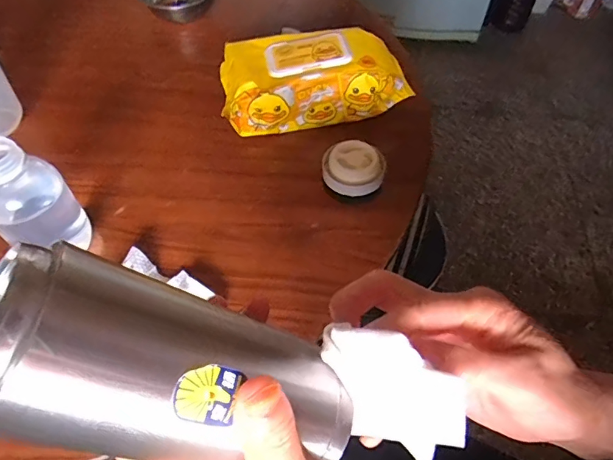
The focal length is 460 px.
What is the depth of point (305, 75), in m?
0.525
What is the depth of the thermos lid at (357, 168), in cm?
49.8
